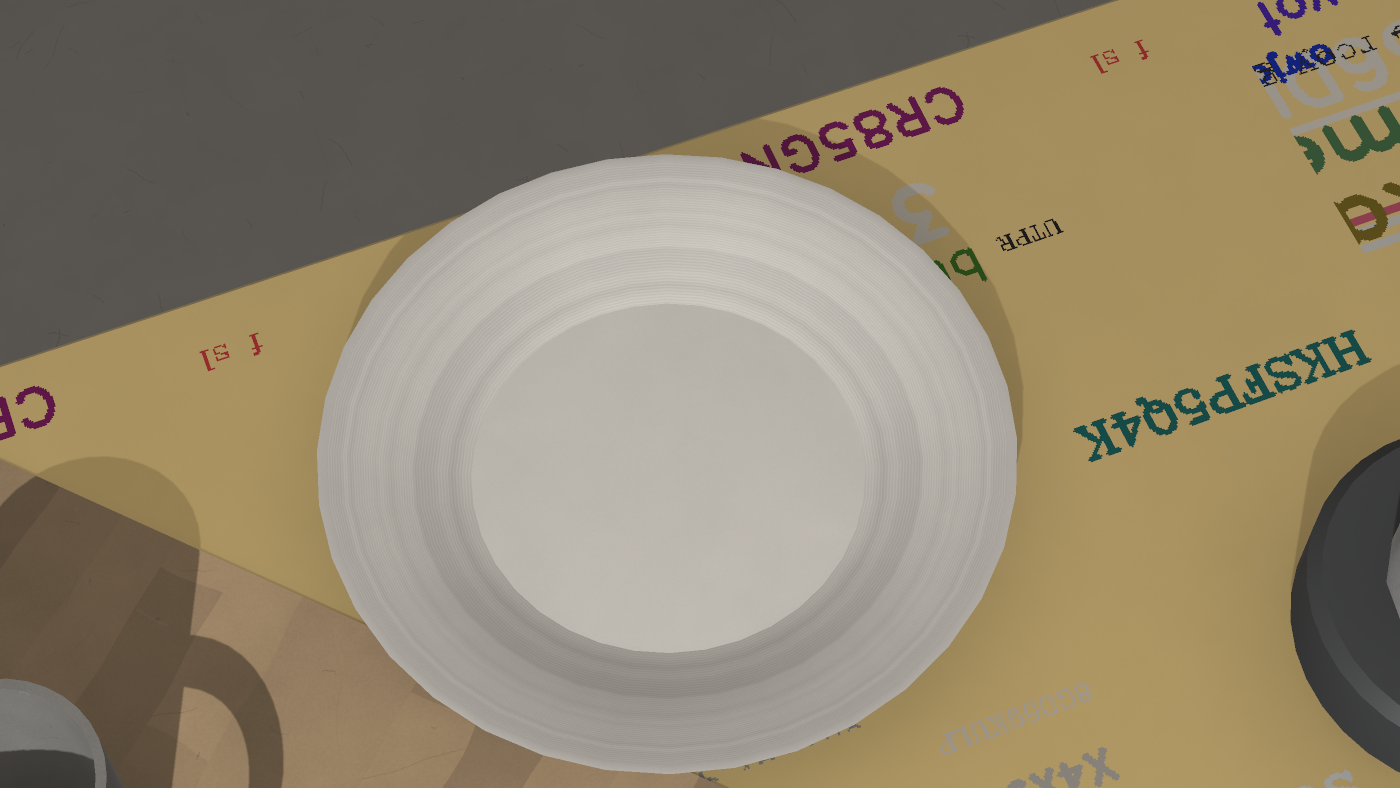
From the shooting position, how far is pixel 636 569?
860 mm

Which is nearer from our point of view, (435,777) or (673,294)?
(435,777)

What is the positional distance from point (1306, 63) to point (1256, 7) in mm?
29

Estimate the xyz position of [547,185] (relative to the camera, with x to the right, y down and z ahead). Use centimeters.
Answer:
(-5.0, -6.9, 90.9)

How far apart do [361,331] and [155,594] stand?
0.347 feet

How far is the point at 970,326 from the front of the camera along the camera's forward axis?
88.1 cm

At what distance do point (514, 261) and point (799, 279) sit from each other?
0.094 metres

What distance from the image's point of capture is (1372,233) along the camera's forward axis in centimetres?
92.4

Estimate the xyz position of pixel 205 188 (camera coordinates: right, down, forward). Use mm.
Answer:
(-352, -146, 1953)

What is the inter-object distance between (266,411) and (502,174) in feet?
3.527

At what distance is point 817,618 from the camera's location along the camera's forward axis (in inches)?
33.41

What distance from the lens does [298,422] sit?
892 millimetres

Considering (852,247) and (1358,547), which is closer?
(1358,547)

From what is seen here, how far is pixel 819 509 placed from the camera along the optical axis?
87.0cm

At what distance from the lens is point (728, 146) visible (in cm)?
94.3

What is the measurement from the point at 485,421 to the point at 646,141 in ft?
3.608

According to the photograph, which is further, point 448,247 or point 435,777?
point 448,247

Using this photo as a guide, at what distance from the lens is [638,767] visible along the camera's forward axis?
80.8 cm

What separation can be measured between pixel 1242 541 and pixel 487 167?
1157mm

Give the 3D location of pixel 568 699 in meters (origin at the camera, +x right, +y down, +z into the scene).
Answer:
(-0.040, 0.092, 0.829)

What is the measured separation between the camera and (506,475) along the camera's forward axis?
2.877 feet
